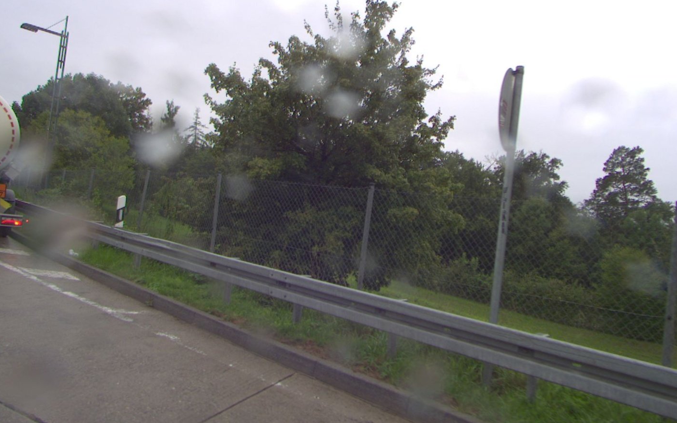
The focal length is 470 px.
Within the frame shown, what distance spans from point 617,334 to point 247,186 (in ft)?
111

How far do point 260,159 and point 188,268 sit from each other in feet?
28.0

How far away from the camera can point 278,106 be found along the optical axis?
13.5m

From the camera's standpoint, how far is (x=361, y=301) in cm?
3706

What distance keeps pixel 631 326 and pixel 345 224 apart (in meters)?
32.5

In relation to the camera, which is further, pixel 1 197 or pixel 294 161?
pixel 294 161

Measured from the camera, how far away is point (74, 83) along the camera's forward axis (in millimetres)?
40844

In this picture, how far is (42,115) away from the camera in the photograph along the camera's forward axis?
120 ft

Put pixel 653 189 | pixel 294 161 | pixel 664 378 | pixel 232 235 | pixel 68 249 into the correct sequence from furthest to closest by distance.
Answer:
pixel 653 189
pixel 664 378
pixel 232 235
pixel 294 161
pixel 68 249

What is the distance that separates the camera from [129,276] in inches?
301

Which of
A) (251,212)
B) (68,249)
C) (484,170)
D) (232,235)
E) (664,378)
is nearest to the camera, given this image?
(68,249)

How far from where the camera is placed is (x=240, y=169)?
13305 millimetres

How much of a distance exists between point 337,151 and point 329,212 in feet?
6.88

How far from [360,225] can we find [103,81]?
38066mm

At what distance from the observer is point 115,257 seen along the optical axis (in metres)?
8.33

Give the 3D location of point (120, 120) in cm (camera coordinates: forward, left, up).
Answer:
(4299, 2024, 815)

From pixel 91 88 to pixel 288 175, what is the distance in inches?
1322

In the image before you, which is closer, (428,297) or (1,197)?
(1,197)

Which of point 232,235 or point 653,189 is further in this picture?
point 653,189

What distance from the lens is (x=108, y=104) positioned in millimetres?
40786

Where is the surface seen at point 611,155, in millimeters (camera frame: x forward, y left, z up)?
(61980, -34554, 6862)

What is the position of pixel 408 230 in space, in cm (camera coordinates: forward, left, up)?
(1324, -192, -51)

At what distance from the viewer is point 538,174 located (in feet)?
220
